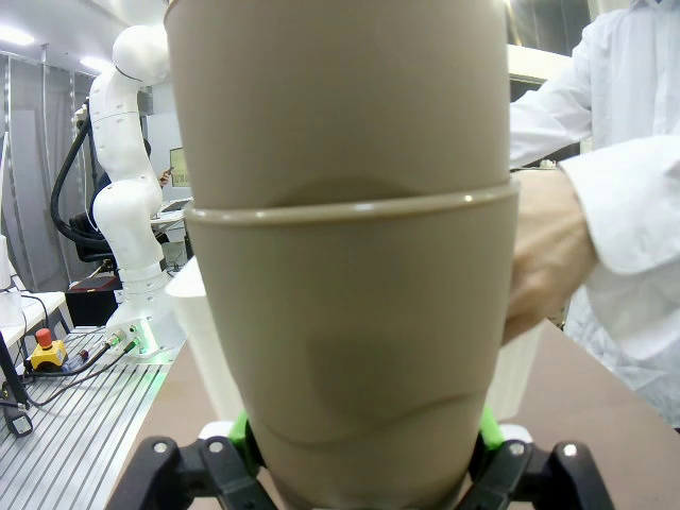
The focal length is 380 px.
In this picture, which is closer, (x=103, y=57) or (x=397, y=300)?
(x=397, y=300)

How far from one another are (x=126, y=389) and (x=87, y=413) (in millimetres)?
106

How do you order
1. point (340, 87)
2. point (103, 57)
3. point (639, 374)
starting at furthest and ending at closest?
point (103, 57)
point (639, 374)
point (340, 87)

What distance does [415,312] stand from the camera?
70 mm

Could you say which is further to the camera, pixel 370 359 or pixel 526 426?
pixel 526 426

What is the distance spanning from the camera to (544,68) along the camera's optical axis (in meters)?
5.05

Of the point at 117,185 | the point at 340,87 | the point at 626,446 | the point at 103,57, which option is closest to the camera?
the point at 340,87

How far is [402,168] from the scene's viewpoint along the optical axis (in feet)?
0.20

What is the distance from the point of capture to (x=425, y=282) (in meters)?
0.07

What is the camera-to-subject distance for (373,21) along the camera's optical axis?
0.05 m

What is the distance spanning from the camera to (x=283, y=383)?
76 millimetres

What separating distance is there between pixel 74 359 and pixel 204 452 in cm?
91.0

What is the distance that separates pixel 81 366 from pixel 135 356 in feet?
0.49

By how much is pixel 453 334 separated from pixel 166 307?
0.85 meters

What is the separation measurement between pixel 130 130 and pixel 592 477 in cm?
85.6

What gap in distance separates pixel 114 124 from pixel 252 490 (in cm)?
79.7

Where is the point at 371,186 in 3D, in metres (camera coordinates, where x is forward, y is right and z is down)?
(0.061, 0.005, -0.013)

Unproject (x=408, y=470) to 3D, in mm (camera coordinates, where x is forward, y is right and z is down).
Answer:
(85, 17, 51)

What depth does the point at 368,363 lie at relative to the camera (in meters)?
0.07

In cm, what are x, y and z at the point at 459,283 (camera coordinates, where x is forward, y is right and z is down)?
(7.5, 2.4, 0.3)

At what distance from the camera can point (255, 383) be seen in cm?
8.1

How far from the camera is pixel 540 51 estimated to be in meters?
5.03

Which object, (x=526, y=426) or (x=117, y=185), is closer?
(x=526, y=426)
